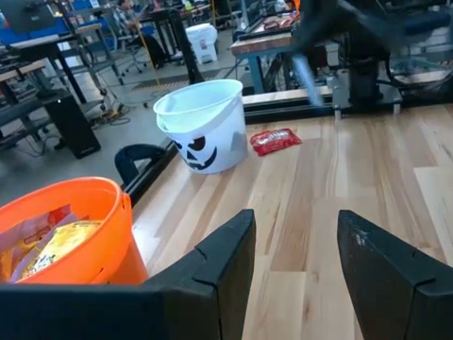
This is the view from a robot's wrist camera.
Question: My fingers vs the white bucket near 199,112: how far apart, left to right?
A) right: 11.6 centimeters
B) left: 11.6 centimeters
Answer: B

Question: How much lateral travel brings the tool tip in line with the red candy packet near 271,141?
Answer: Left: 1.3 centimeters.

Question: How much farther forward along the tool axis is the red candy packet near 271,141 than the fingertips?
A) 43.3 centimeters
B) 29.5 centimeters
Answer: A

Question: How far must the end effector move forward until its tips are level with the white bucket near 199,112?
A) 19.1 centimeters
B) 10.5 centimeters
C) 34.6 centimeters
Answer: C

